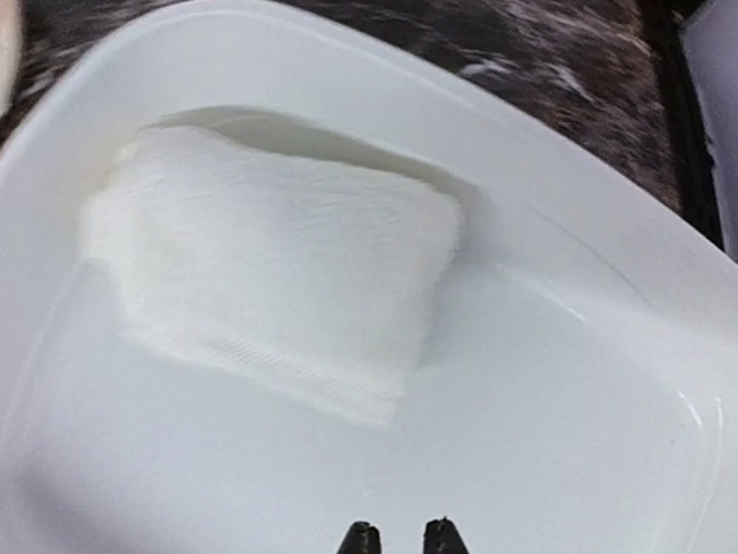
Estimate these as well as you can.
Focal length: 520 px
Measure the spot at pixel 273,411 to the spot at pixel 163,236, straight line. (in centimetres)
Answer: 8.6 cm.
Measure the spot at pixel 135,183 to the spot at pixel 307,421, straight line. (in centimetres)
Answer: 12.1 cm.
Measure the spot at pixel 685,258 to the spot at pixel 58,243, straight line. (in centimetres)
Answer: 25.2 cm.
